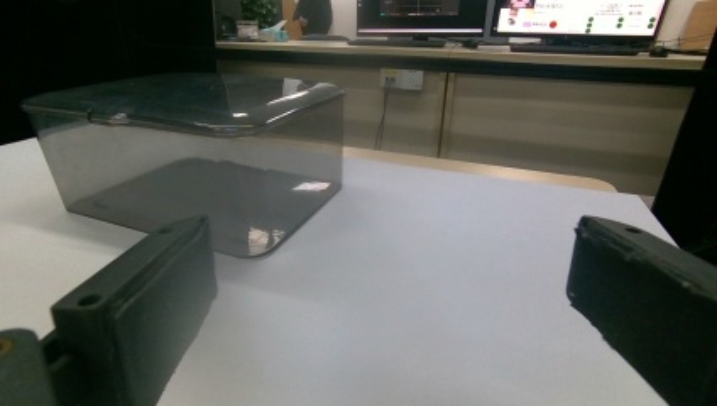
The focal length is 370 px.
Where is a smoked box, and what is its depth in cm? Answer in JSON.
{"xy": [195, 153], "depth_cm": 24.4}
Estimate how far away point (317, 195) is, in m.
0.334
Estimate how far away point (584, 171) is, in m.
1.420
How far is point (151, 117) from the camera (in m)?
0.249
